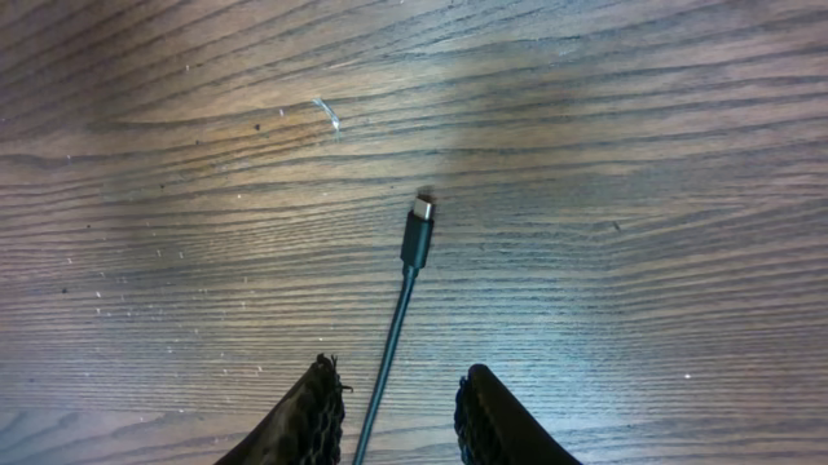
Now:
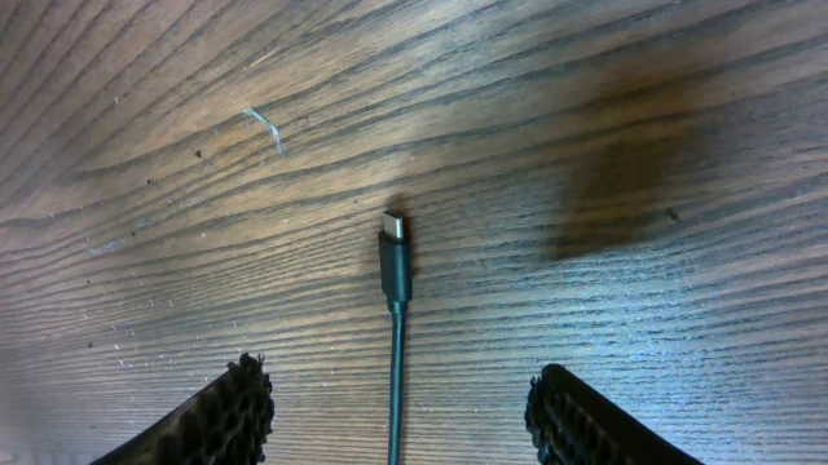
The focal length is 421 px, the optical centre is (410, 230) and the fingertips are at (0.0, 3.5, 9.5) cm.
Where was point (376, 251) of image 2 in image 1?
[399, 227]
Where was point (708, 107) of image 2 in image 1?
[647, 160]
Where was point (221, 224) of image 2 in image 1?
[261, 189]
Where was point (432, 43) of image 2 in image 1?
[480, 83]
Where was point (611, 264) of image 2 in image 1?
[572, 255]
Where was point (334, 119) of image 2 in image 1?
[390, 121]
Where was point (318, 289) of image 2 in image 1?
[339, 255]
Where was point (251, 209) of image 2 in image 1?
[295, 180]
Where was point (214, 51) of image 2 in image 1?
[299, 49]
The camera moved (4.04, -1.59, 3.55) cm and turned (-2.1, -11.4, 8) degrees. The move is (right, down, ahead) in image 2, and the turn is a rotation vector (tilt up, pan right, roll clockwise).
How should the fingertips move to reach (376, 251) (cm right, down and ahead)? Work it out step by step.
Match in image 1: (399, 227)
Lens distortion: small
Corrected for the turn = (399, 227) rotated by (2.1, 11.4, -8) degrees = (482, 207)
Disparity in x = 482 - 376 = 106 px
Pixels from centre = 482 - 410 = 72 px
Depth = (focal length · move right - pixels from centre · move ahead) / disparity = (421 · 4.04 - 72 · 3.55) / 106 = (1700.84 - 255.6) / 106 = 1445.24 / 106 = 13.6 cm
Right of the camera = (x - centre x) · depth / focal length = (376 - 410) · 13.6 / 421 = -1.1 cm
Down from the camera = (y - centre y) · depth / focal length = (251 - 230) · 13.6 / 421 = 0.7 cm
From the fingertips = (right, down, depth) - fingertips = (-1.1, 0.7, 13.6) - (0.0, 3.5, 9.5) = (-1.1, -2.8, 4.1) cm
Between the fingers? no
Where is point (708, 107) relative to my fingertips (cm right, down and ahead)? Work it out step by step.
Match in image 1: (647, 160)
Lens distortion: small
Corrected for the turn = (647, 160) rotated by (2.1, 11.4, -8) degrees = (760, 88)
Disparity in x = 760 - 708 = 52 px
Pixels from centre = 760 - 410 = 350 px
Depth = (focal length · move right - pixels from centre · move ahead) / disparity = (421 · 4.04 - 350 · 3.55) / 52 = (1700.84 - 1242.5) / 52 = 458.34 / 52 = 8.8 cm
Right of the camera = (x - centre x) · depth / focal length = (708 - 410) · 8.8 / 421 = 6.2 cm
Down from the camera = (y - centre y) · depth / focal length = (107 - 230) · 8.8 / 421 = -2.6 cm
From the fingertips = (right, down, depth) - fingertips = (6.2, -2.6, 8.8) - (0.0, 3.5, 9.5) = (6.2, -6.1, -0.7) cm
Between the fingers? no
